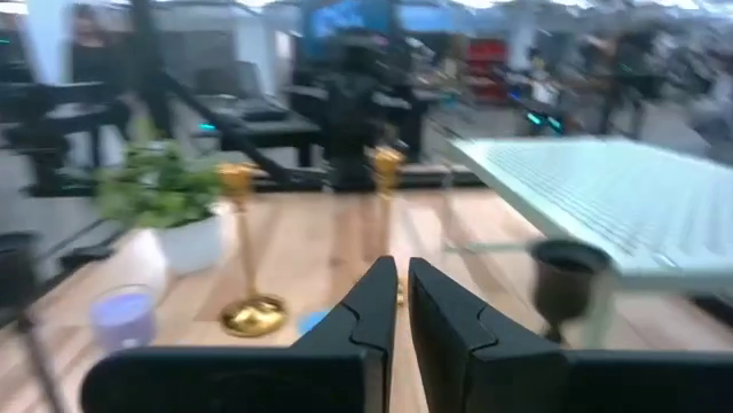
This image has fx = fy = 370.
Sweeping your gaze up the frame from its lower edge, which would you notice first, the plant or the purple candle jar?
the purple candle jar
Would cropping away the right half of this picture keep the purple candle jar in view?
yes
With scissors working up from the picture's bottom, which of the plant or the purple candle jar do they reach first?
the purple candle jar
